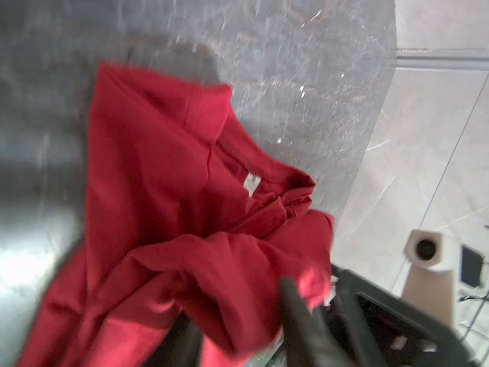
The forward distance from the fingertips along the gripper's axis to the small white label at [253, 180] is 9 centimetres.
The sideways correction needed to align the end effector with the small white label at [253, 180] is 1 centimetre right.
